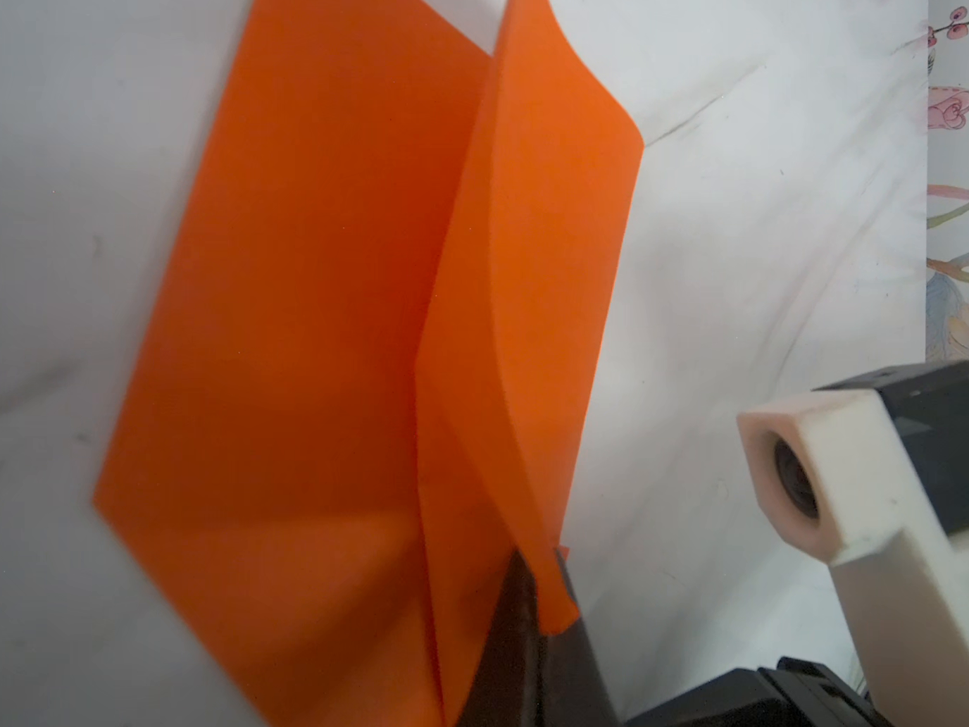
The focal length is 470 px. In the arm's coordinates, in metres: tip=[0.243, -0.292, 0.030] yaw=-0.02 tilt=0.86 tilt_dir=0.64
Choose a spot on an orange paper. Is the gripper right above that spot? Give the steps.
Orange paper: pixel (343, 456)
Going straight down, the gripper lands at: (468, 545)
Offset right in the image ~ -0.030 m
Offset up in the image ~ 0.025 m
Image right, in the arm's axes = (cos(yaw), sin(yaw)) = (cos(-0.02), sin(-0.02)) = (1.000, -0.020)
Image up, in the arm's axes = (-sin(yaw), cos(yaw)) = (0.020, 1.000)
Move = offset right * image right + offset up * image up = -0.030 * (1.000, -0.020) + 0.025 * (0.020, 1.000) = (-0.029, 0.026) m
Target = tip + move = (0.243, -0.292) + (-0.029, 0.026) = (0.214, -0.266) m
Length of the move = sqrt((-0.029)**2 + 0.026**2) = 0.039 m
Lined up (within 0.02 m)? 0.039 >= 0.02, so no
